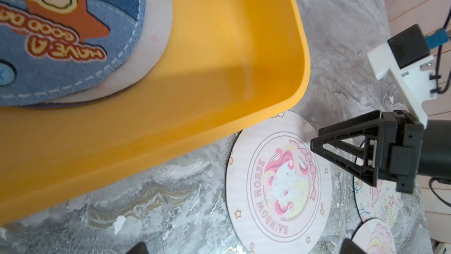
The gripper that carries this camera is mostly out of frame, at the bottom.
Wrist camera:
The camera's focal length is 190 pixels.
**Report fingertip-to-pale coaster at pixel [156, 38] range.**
6.6 inches

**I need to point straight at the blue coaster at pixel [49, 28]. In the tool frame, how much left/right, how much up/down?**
Left: 5.1 inches and up: 3.6 inches

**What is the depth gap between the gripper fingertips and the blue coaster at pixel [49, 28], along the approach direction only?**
3.2 inches

